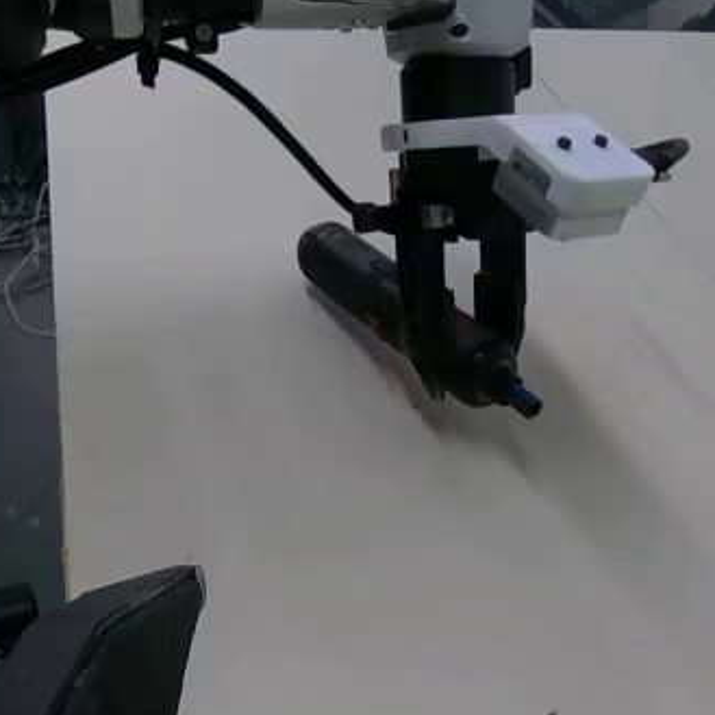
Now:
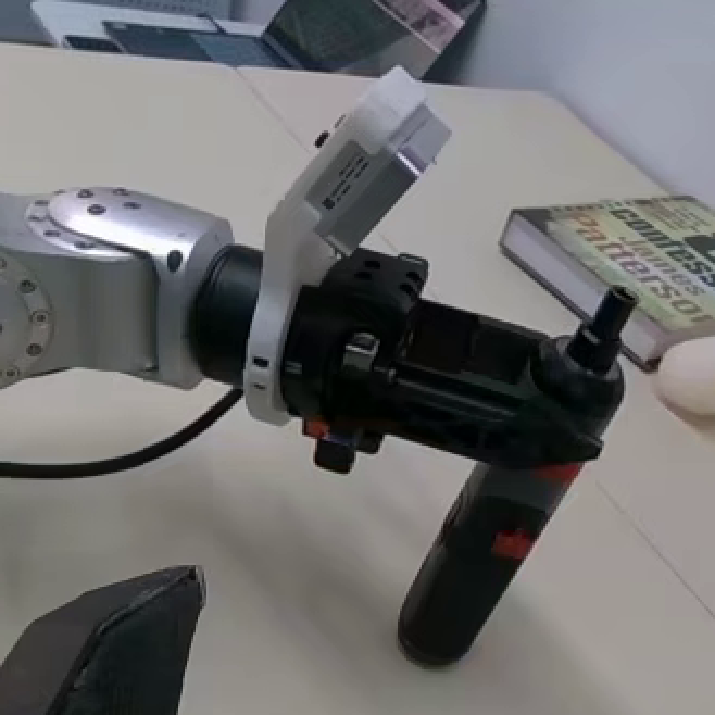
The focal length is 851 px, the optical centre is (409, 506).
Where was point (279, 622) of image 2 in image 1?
[520, 598]
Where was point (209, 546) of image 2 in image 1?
[454, 516]
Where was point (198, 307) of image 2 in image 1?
moved
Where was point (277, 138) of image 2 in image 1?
[539, 101]
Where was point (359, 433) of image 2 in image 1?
moved
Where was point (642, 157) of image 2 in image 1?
out of view
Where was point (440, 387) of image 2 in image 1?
moved
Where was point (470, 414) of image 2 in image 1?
moved
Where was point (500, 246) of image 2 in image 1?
out of view
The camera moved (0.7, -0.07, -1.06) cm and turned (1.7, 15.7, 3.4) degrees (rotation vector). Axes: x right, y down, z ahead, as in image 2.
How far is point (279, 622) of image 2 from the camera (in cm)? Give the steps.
In image 1: (520, 598)
Lens distortion: small
Corrected for the turn = (520, 598) rotated by (-1.7, -15.7, -3.4) degrees = (292, 624)
Parallax in x = 292 − 279 = 13 px
Pixels from centre = 292 − 409 = -117 px
Depth = (focal length × move right − pixels from centre × move ahead) / parallax = (851 × 0.7 − (-117) × (-1.06)) / 13 = (595.7 − 124.02) / 13 = 471.68 / 13 = 36.3 cm
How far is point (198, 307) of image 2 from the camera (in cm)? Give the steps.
In image 1: it moved, so can't triangulate
Depth ≈ 28.7 cm
